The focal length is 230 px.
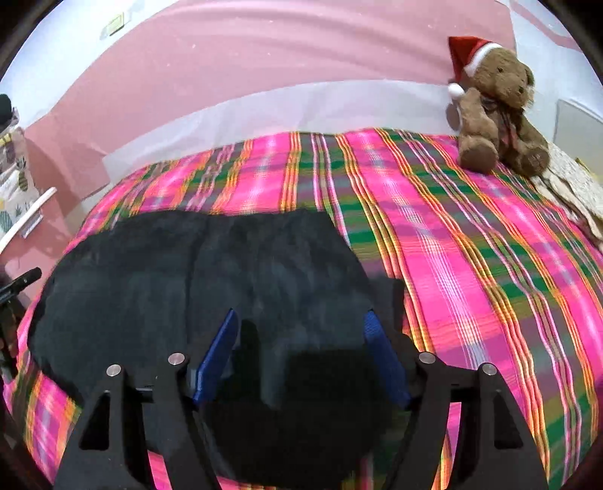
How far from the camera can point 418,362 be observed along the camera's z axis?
66mm

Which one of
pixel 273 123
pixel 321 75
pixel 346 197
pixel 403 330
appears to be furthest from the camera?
pixel 273 123

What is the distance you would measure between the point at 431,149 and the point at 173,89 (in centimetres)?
82.3

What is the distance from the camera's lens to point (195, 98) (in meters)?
0.579

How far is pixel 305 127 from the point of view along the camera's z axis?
652 millimetres

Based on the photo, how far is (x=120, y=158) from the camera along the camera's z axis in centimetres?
70.6

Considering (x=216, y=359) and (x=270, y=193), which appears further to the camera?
(x=270, y=193)

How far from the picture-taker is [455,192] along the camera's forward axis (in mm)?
375

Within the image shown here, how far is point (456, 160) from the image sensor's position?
1.543 feet

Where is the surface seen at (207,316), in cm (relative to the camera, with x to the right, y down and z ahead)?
(-6.3, 4.3, 14.8)

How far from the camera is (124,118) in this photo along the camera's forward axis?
59.3 cm

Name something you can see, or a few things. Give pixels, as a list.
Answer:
- black garment [196,279]

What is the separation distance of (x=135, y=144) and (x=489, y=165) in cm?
117.0

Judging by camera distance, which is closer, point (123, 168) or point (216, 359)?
point (216, 359)

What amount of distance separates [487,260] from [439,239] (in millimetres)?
81

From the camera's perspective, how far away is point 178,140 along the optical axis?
676 mm

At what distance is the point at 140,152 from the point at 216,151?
375mm

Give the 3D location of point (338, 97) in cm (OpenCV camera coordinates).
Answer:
(11.8, -46.7, 57.5)
